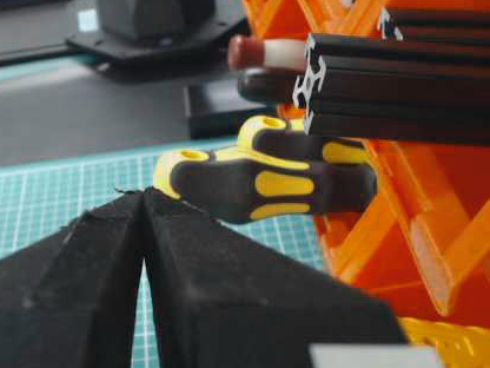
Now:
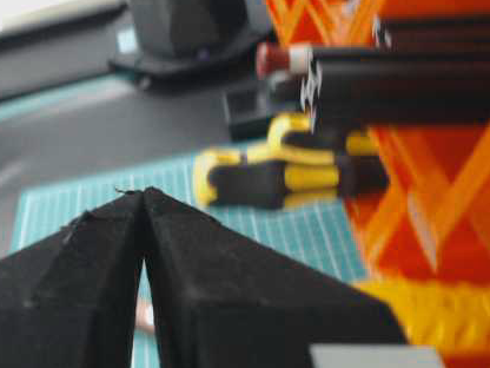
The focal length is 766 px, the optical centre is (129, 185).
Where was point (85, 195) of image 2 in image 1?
[31, 181]
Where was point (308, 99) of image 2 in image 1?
[303, 94]
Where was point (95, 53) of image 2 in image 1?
[54, 31]
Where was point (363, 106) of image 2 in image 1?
[368, 110]
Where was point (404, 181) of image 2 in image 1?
[407, 202]
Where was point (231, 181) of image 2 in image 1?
[196, 180]
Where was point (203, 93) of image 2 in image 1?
[164, 83]
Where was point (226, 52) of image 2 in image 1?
[191, 41]
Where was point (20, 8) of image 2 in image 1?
out of view
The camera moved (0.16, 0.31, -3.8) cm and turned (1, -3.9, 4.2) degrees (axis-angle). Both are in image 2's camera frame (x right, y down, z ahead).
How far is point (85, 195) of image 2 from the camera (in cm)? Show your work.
Same point in image 1: (31, 181)
Lens distortion: small
Corrected for the turn = (31, 181) rotated by (-1, 3.9, -4.2) degrees = (84, 200)
Parallax in y = 200 − 195 = 5 px, too small to triangulate
Depth ≈ 64.2 cm
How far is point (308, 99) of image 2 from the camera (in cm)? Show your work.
Same point in image 1: (303, 94)
Lens distortion: small
Corrected for the turn = (303, 94) rotated by (-1, 3.9, -4.2) degrees = (351, 91)
Parallax in x = 351 − 308 = 43 px
Pixels from centre = 351 − 129 = 222 px
Depth = (focal length × move right − pixels from centre × move ahead) / parallax = (766 × 0.16 − 222 × (-3.8)) / 43 = (122.56 − (-843.6)) / 43 = 966.16 / 43 = 22.5 cm
